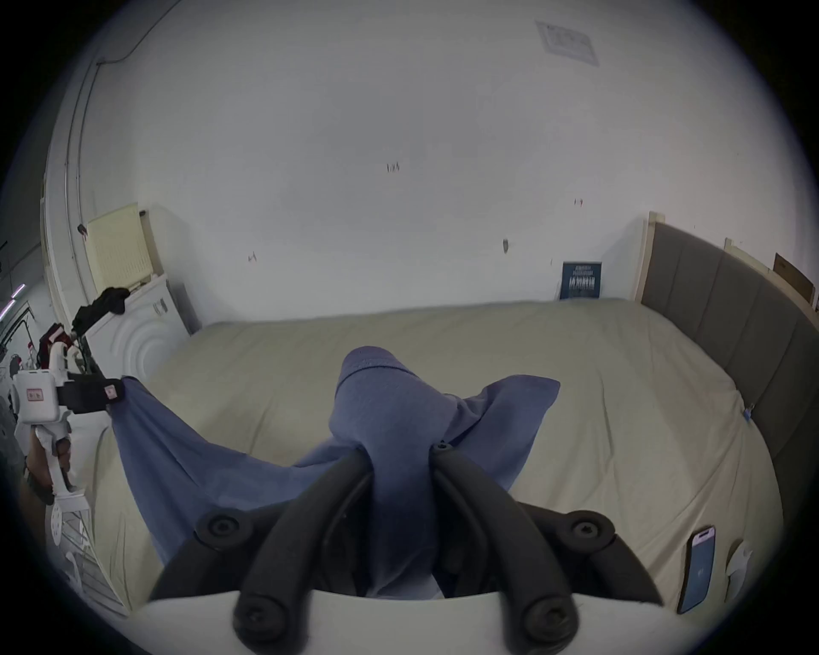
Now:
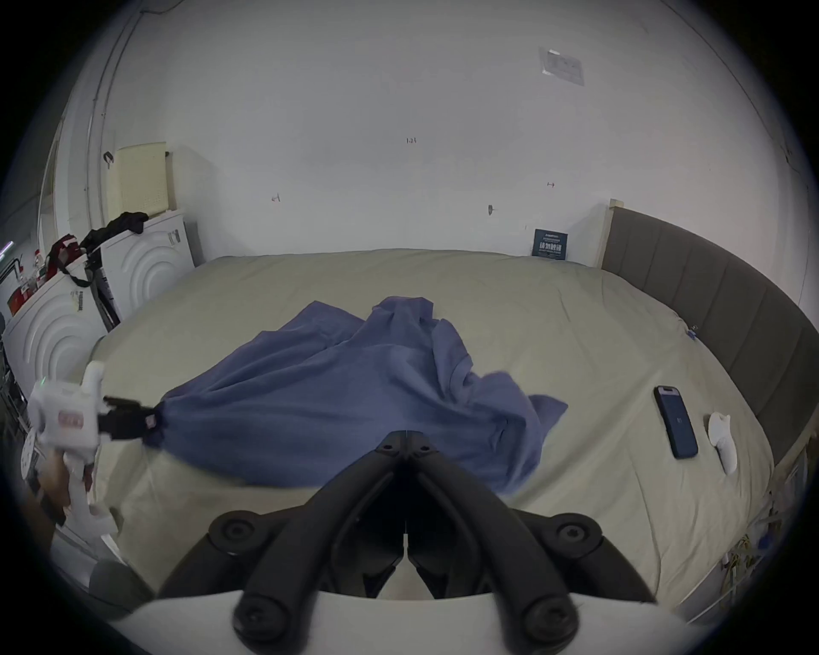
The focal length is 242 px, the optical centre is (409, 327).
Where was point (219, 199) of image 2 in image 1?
[199, 261]
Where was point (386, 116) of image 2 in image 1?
[357, 143]
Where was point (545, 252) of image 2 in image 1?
[576, 290]
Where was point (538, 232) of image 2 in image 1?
[566, 266]
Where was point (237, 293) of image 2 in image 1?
[215, 400]
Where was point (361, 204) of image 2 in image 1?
[346, 257]
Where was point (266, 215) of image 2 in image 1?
[247, 278]
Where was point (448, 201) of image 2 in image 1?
[451, 242]
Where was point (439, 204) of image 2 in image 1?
[441, 247]
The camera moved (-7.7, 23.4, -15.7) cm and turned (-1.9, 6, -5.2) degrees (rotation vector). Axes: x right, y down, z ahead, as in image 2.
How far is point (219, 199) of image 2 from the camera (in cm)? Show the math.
Match in image 1: (199, 261)
Lens distortion: too large to triangulate
Depth by eye ~ 91.9 cm
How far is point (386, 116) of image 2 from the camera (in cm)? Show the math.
Match in image 1: (357, 143)
Lens distortion: too large to triangulate
Depth by eye ~ 73.6 cm
